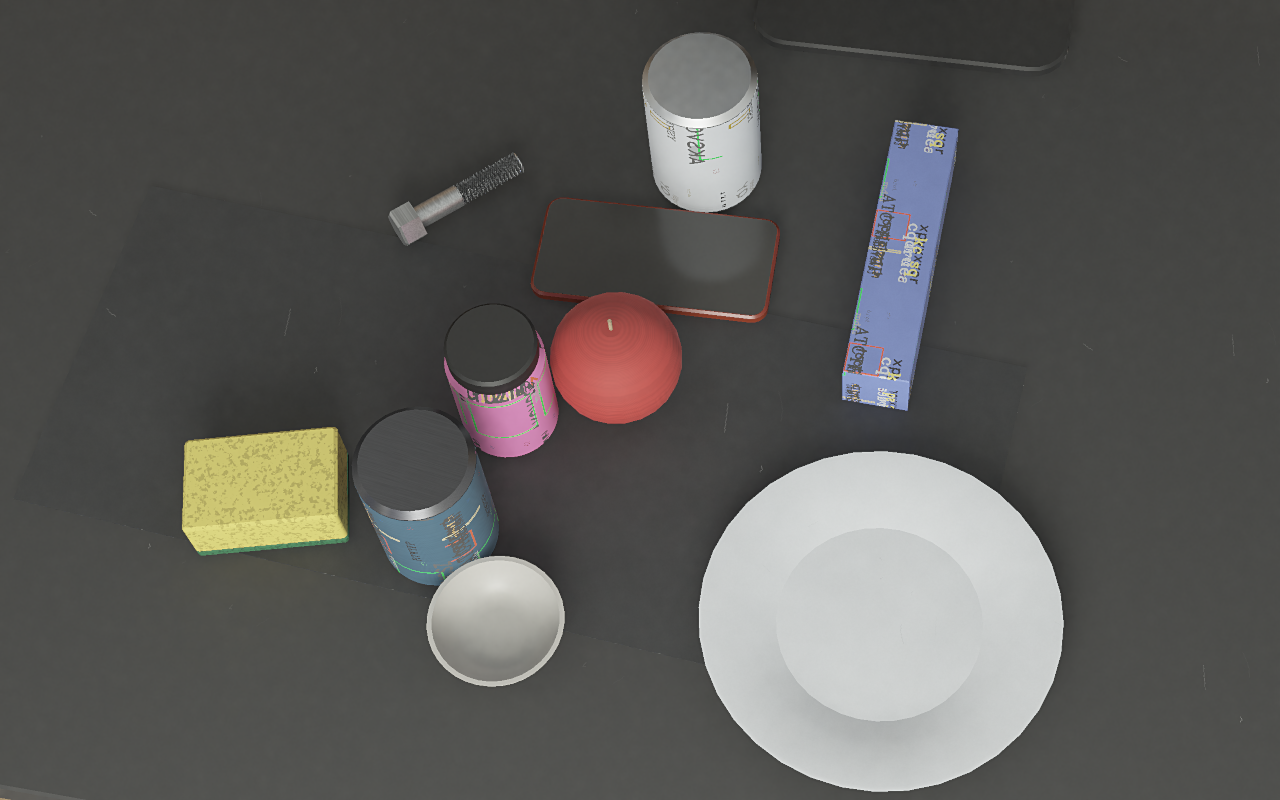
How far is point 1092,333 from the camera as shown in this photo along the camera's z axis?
140.5cm

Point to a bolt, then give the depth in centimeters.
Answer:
[451,199], 146.4 centimeters

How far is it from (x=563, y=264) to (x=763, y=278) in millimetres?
134

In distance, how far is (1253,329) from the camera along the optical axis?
1.398 metres

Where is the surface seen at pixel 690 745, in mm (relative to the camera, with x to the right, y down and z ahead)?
(30, 207, 1301)

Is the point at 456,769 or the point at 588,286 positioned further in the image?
the point at 588,286

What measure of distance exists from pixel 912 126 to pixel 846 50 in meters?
0.101

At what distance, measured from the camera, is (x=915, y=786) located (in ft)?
4.139

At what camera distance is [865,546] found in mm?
1345

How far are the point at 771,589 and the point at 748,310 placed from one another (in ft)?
0.641

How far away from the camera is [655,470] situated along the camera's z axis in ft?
4.539

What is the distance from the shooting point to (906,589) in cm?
133.0

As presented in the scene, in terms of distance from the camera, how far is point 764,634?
4.334 ft

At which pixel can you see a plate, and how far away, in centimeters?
[880,621], 132.2 centimeters

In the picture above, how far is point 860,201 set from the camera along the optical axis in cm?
146.3

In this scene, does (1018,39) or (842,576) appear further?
(1018,39)

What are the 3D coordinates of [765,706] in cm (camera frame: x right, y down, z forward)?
(7.5, 18.2, 129.5)

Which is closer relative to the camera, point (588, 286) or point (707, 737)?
point (707, 737)

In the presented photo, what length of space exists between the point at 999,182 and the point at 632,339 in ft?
0.967
